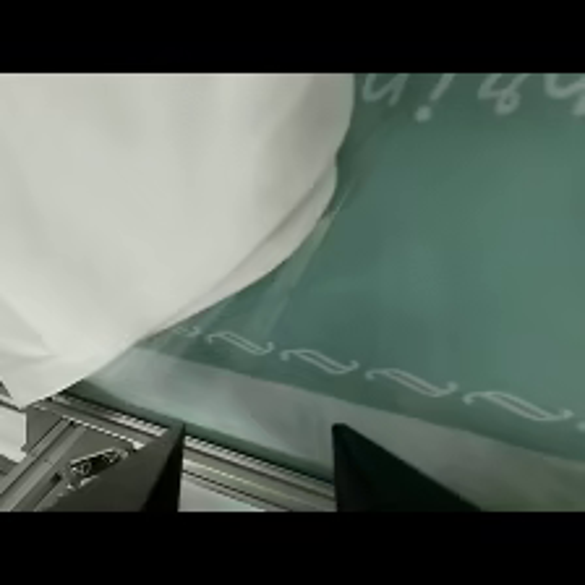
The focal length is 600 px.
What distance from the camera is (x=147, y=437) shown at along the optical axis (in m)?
0.467

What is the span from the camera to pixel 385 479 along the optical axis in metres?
0.149

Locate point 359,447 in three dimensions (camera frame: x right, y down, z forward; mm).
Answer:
(30, 35, 172)

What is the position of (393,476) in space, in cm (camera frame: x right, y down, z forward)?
(3.5, 3.8, 15.0)

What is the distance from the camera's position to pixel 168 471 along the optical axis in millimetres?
170

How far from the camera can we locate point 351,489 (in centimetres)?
17.5

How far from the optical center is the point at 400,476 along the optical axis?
0.492 feet

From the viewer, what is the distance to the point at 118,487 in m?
0.142

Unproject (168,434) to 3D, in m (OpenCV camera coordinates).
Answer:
(-0.026, 0.034, 0.185)

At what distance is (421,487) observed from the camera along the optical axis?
0.143 meters

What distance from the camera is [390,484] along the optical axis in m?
0.145

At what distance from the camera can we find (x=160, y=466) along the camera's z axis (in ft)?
0.527
